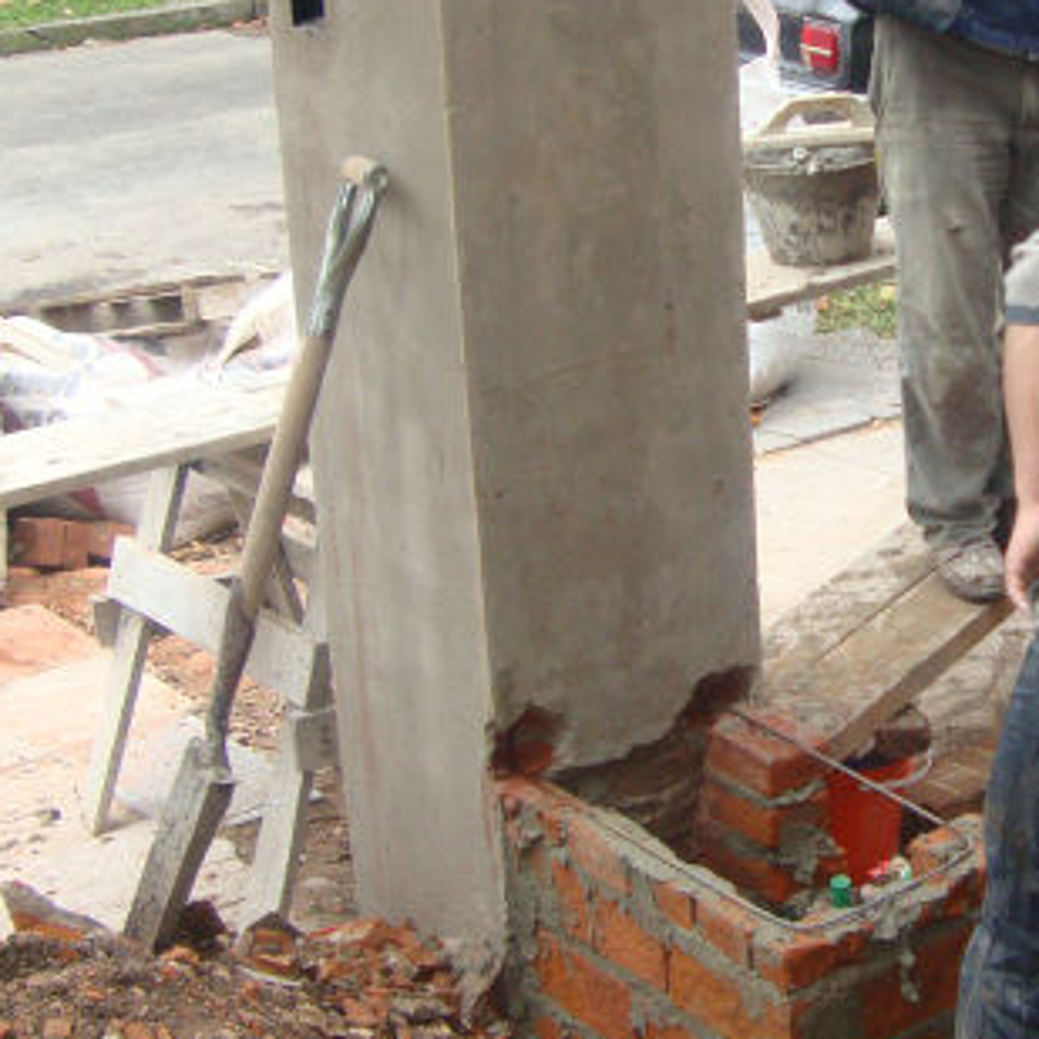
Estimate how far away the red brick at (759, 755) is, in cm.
432.0
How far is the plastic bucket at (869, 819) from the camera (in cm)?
447.3
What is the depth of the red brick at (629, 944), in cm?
395.5
